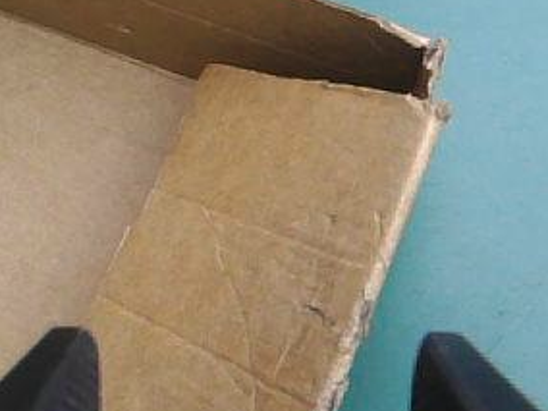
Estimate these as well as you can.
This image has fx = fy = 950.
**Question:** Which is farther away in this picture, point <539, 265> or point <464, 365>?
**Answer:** Point <539, 265>.

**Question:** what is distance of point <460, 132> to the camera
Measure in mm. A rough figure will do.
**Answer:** 346 mm.

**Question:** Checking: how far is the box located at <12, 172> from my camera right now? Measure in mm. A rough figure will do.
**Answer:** 341 mm.

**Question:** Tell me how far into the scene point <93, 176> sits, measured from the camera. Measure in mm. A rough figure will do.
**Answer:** 338 mm.

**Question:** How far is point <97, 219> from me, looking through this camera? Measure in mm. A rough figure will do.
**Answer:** 336 mm.

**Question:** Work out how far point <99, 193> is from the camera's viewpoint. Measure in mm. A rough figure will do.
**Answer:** 337 mm.

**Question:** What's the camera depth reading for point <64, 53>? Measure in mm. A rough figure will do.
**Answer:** 345 mm.

